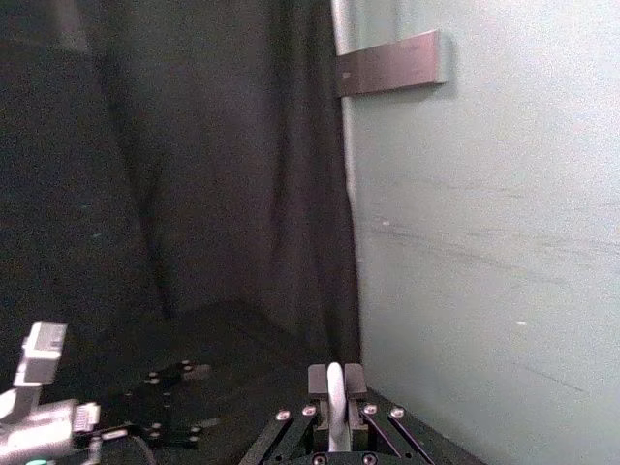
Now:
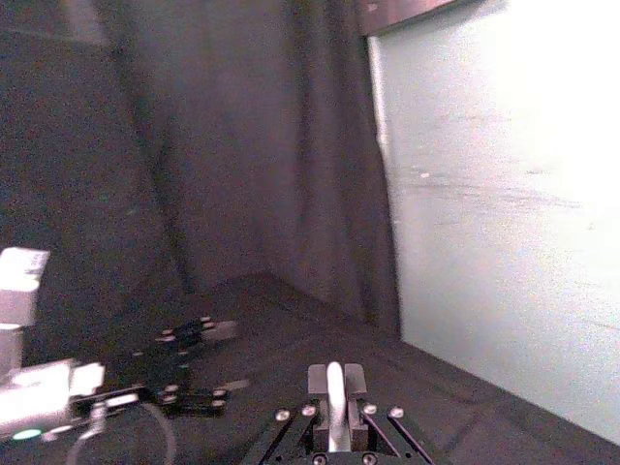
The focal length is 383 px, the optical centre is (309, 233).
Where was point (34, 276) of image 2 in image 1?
[57, 348]
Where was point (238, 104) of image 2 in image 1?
[223, 149]
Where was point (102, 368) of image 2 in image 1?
[98, 407]
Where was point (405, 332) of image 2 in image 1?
[364, 357]
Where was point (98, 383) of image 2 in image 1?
[95, 420]
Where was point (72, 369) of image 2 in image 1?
[74, 409]
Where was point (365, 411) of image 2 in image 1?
on the gripper
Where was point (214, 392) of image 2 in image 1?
[191, 429]
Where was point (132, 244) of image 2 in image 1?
[117, 273]
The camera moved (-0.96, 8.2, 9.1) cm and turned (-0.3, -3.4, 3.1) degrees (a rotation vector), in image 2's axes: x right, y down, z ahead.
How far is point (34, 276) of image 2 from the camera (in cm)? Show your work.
Match in image 1: (57, 348)
Lens distortion: small
Without the rotation = (57, 348) rotated by (0.3, 3.4, -3.1) degrees = (95, 354)
Parallax in y = 354 − 276 = 78 px
Pixels from centre = 354 − 233 = 121 px
Depth = (focal length × move down − pixels from centre × move ahead) ÷ parallax = (383 × 8.2 − 121 × 9.1) ÷ 78 = (3140.6 − 1101.1) ÷ 78 = 2039.5 ÷ 78 = 26.1 cm
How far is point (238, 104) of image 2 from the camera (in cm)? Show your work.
Match in image 1: (223, 149)
Lens distortion: small
Without the rotation = (223, 149) rotated by (0.3, 3.4, -3.1) degrees = (242, 152)
Parallax in y = 152 − 104 = 48 px
Pixels from centre = 152 − 233 = -81 px
Depth = (focal length × move down − pixels from centre × move ahead) ÷ parallax = (383 × 8.2 − (-81) × 9.1) ÷ 48 = (3140.6 − (-737.1)) ÷ 48 = 3877.7 ÷ 48 = 80.8 cm
